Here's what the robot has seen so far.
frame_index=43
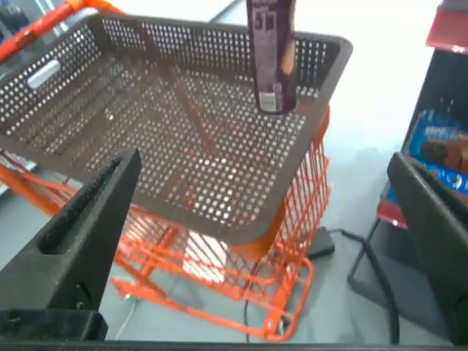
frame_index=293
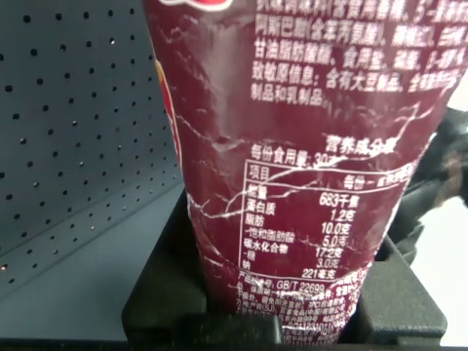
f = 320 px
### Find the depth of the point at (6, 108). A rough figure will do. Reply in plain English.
11 inches.

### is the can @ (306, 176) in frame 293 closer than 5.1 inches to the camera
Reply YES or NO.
YES

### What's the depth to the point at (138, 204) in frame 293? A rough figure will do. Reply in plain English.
Looks like 18 inches.

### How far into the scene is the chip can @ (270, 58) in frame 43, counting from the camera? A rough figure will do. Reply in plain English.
It's roughly 16 inches from the lens.

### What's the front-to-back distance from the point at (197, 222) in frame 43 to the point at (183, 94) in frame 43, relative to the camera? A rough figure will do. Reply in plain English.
Looks like 8 inches.

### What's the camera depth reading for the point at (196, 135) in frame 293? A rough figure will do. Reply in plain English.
Looks like 2 inches.

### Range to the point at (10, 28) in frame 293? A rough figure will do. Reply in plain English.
It's 10 inches away.

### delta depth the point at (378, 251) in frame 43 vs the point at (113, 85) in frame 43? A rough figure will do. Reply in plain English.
Roughly 14 inches farther from the camera.

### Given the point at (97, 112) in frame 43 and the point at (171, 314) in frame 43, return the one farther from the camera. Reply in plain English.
The point at (171, 314) in frame 43 is further.

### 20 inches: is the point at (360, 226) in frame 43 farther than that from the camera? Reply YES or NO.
YES

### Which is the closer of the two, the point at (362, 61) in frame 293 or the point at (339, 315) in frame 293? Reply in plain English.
The point at (362, 61) in frame 293 is closer to the camera.

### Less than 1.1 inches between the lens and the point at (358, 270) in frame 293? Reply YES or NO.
NO

